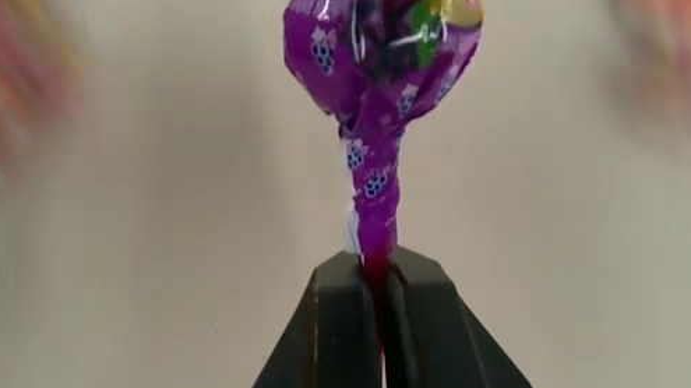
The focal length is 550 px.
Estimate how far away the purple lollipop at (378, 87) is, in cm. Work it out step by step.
Real size: about 2.4 cm
Edges: (284, 48), (432, 109)
Size in pixels = sqrt((432 - 284)^2 + (109 - 48)^2) = 160 px
Depth = focal length * real size / size in pixels = 550 * 2.4 / 160 = 8.2 cm
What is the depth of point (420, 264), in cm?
8.6
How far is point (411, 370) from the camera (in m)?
0.07
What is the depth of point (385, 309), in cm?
8.2
